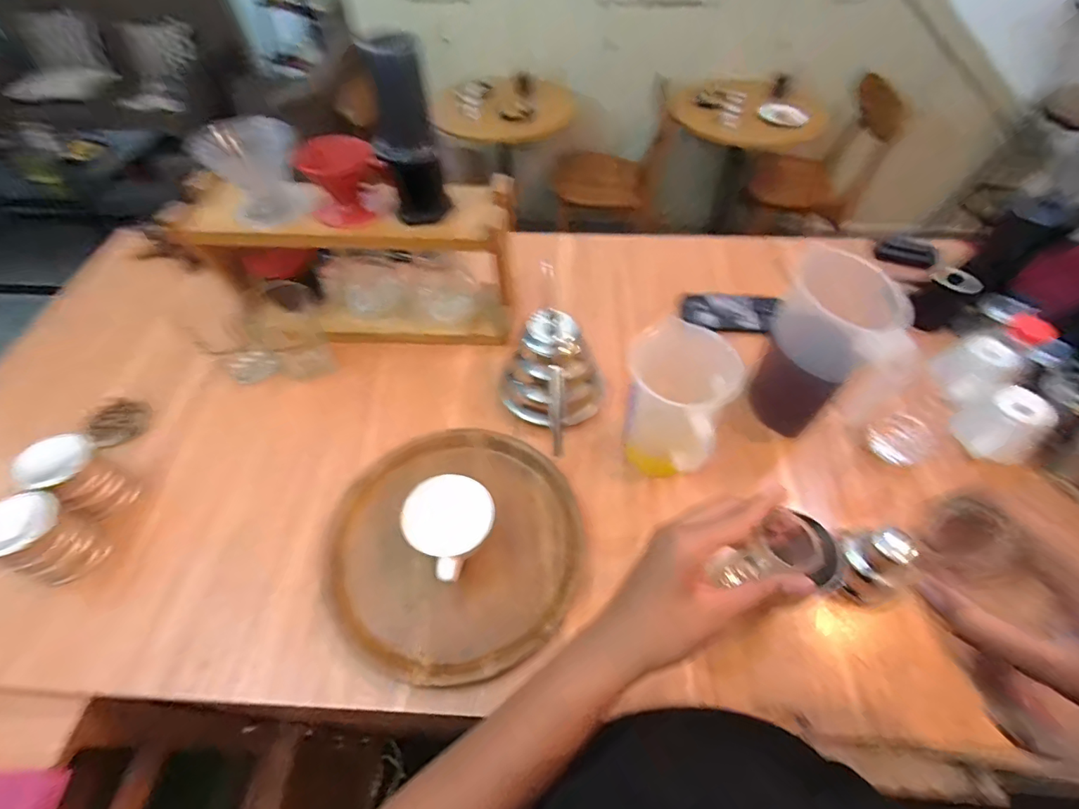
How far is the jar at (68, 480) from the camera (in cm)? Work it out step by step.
Endpoints: (21, 451), (136, 500)
Actual size ≈ 14.6 cm
Apparent size = sqrt((136 - 21)^2 + (500 - 451)^2) = 125 px
Focal length ≈ 480 px
Depth = focal length * actual size / apparent size = 480 * 14.6 / 125 = 56.1 cm
